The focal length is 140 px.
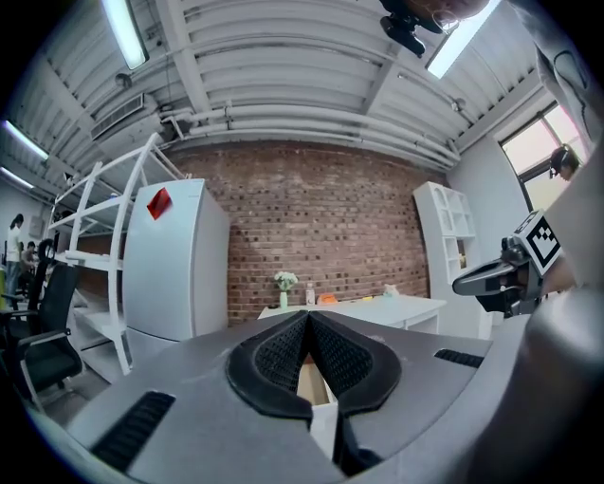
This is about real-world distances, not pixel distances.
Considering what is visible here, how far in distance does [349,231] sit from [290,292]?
78.3cm

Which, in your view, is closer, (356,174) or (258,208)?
(258,208)

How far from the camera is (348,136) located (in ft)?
4.539

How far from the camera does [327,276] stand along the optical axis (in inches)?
48.10

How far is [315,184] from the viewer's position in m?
1.392

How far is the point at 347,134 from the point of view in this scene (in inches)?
54.40

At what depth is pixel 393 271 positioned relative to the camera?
1.303 meters

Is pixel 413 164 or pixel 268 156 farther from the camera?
pixel 413 164

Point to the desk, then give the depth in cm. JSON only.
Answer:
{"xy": [378, 307], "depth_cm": 86.4}

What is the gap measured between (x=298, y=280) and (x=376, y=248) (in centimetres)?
83.5

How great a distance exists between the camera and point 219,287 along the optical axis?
2.970ft

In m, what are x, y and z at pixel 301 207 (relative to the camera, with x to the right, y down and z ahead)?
(-0.009, -0.325, 1.323)

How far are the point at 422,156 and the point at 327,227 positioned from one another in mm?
1949

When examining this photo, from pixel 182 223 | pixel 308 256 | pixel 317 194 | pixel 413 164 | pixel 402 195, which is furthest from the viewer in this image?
pixel 413 164

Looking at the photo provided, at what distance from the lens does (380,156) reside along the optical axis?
63.54 inches

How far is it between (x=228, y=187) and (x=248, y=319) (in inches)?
48.40

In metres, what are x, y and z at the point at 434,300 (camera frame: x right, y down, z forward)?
(0.924, 0.411, 0.741)

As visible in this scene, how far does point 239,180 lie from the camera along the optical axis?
1.309 meters
